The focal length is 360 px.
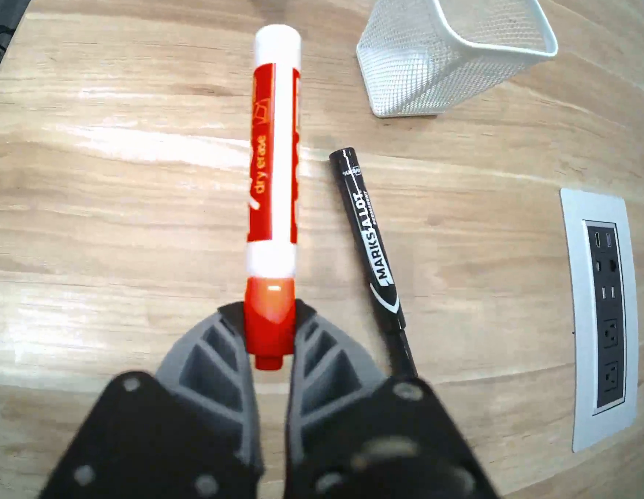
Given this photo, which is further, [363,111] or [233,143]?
[363,111]

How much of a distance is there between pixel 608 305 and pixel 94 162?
469 millimetres

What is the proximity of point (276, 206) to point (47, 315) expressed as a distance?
0.18 meters

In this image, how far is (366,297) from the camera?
258 millimetres

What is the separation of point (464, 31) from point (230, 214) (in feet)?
0.77

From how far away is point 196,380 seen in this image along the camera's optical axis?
0.270ft

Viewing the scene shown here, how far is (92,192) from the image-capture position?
205mm

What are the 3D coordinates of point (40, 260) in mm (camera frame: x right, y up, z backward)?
(-172, -10, -189)

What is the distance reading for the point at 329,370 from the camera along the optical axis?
8.4 cm

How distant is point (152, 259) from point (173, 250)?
0.047ft

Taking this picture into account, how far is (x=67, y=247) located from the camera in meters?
0.20

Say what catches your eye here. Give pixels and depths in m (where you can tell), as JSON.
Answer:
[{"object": "black marker", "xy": [367, 237], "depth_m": 0.245}, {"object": "white mesh pen holder", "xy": [458, 24]}, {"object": "orange-and-white dry-erase marker", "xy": [273, 171], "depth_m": 0.111}]

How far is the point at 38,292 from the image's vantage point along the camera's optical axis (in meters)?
0.19

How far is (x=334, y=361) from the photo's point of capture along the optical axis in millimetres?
86

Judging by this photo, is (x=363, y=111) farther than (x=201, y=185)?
Yes

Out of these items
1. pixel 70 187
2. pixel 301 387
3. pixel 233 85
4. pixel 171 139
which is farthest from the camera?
pixel 233 85

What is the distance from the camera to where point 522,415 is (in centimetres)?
28.9

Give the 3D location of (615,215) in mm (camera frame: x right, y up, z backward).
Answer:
(319, 32, -369)
